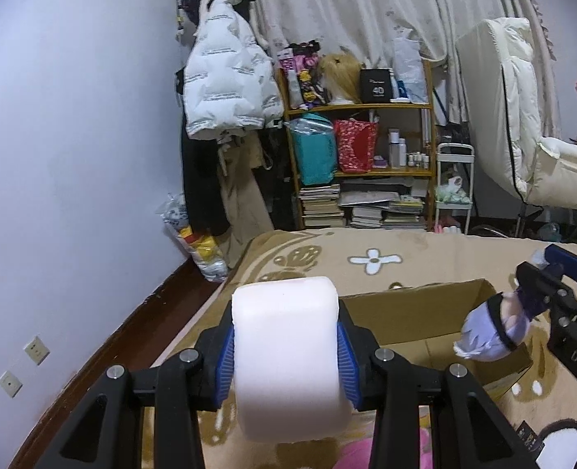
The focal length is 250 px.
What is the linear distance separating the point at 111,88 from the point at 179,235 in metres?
0.791

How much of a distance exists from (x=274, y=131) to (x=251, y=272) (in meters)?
0.909

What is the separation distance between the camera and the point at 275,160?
129.1 centimetres

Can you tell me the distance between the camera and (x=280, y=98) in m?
1.017

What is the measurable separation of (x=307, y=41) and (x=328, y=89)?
32.6 cm

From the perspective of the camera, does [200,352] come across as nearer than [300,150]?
Yes

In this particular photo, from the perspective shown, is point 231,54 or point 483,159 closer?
point 231,54

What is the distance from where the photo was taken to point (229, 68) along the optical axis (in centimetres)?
77.4

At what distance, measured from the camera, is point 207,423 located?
257mm

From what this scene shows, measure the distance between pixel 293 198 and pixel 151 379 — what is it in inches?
49.22

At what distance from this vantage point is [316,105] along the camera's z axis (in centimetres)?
106.6

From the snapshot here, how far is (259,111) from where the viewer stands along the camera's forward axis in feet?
2.864

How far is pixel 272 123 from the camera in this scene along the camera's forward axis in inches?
40.74

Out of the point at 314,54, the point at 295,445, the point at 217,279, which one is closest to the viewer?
the point at 295,445

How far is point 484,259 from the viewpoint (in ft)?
1.486

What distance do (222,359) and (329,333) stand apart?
0.143 ft

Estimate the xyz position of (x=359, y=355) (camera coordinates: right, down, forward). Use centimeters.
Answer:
(2.4, 4.0, 7.5)

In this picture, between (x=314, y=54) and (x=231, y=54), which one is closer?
(x=231, y=54)

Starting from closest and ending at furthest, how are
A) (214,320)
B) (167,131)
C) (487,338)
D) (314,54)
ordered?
(487,338) → (214,320) → (314,54) → (167,131)

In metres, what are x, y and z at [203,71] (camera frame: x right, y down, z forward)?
(-0.310, -0.603, 0.756)

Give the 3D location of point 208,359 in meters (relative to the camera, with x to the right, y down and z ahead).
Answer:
(-0.026, 0.041, 0.073)

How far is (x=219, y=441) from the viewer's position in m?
0.232

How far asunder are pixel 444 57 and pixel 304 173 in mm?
986
